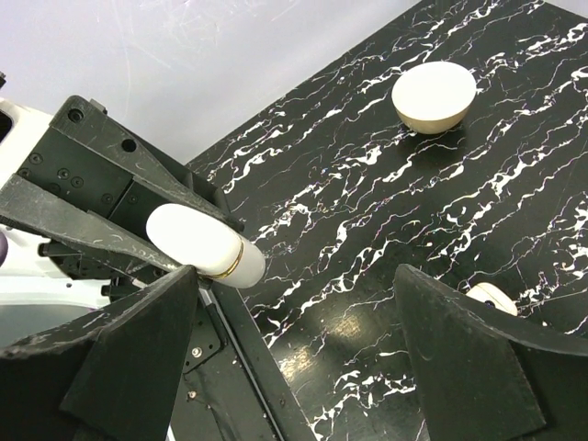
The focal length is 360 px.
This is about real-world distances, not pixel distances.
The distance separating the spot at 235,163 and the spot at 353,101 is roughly twenty-four centimetres.
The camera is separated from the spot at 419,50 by sixty-five centimetres.
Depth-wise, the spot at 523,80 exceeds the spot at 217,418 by ten centimetres.
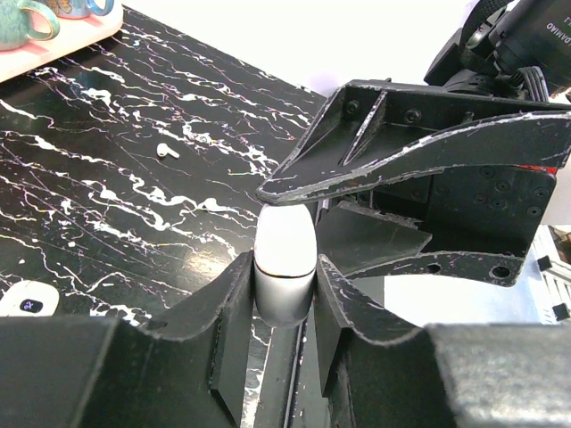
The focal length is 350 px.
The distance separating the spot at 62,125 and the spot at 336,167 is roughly forty-eight centimetres.
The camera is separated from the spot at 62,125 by forty-eight centimetres.
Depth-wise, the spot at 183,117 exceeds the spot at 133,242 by fifteen centimetres.
